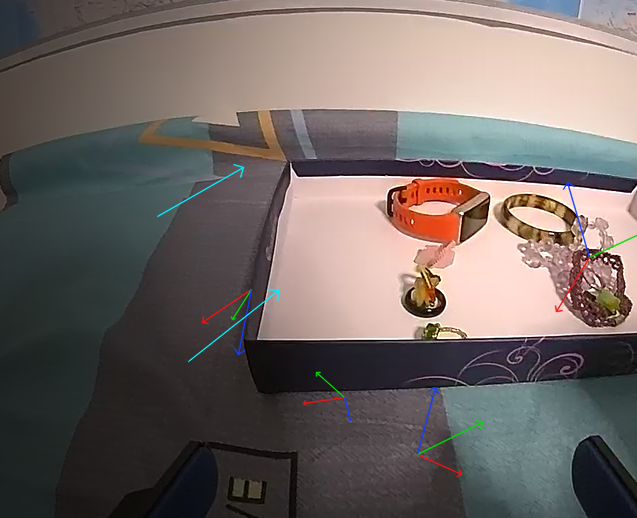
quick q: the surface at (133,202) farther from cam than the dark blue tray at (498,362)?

Yep.

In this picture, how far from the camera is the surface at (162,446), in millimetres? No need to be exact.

166 mm.

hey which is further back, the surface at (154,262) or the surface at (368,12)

The surface at (368,12).

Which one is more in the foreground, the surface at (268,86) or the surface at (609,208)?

The surface at (609,208).

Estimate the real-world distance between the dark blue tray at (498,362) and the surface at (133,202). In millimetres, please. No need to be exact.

315 mm.

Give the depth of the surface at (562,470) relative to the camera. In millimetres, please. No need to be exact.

144 mm.

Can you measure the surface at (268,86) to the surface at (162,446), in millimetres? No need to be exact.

320 mm.

